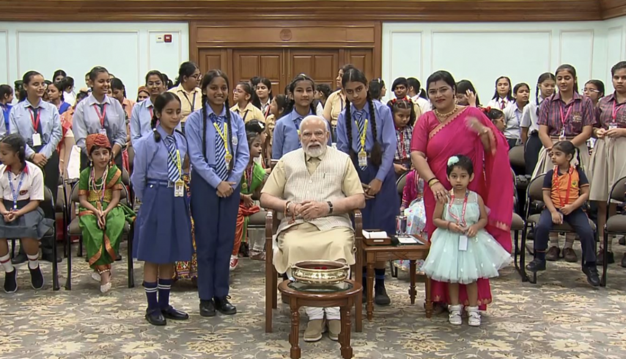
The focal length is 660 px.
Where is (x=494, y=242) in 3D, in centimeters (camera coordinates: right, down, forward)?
(112, 39, 406)

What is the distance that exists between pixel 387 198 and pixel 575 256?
7.74 feet

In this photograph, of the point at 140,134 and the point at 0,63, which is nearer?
the point at 140,134

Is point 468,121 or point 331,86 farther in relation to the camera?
point 331,86

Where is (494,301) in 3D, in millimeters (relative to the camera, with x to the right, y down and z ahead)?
(1264, 855, 4578)

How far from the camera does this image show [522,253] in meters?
5.23

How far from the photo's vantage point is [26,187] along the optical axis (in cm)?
493

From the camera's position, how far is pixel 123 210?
504 centimetres

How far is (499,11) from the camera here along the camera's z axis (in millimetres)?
10781

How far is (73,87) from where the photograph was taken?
9.80 meters

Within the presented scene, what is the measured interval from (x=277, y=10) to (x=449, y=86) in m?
7.32

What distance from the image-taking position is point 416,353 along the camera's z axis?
11.6ft

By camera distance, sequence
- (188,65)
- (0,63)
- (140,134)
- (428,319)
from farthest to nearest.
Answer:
(0,63) > (140,134) > (188,65) > (428,319)

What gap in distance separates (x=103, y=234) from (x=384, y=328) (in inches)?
88.1

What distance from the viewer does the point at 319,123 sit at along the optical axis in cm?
396

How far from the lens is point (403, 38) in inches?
434

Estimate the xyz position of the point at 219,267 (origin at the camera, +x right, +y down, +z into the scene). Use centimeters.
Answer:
(-60, 56, 419)

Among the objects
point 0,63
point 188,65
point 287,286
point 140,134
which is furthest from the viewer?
point 0,63

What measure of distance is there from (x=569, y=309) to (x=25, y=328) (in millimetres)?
3490

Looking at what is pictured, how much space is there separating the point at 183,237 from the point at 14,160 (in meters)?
1.75

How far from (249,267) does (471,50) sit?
22.6 feet

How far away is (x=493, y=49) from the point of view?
432 inches

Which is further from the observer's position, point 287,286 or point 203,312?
point 203,312
